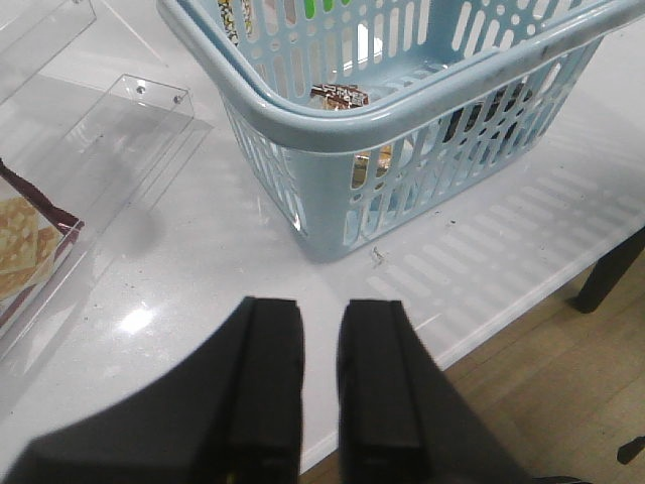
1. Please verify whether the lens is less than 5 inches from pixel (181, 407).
yes
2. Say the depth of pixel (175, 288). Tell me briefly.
Roughly 15.9 inches.
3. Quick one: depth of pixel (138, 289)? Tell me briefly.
I'd say 15.9 inches.
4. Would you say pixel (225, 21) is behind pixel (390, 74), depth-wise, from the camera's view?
no
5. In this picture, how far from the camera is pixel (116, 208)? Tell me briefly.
About 17.9 inches.
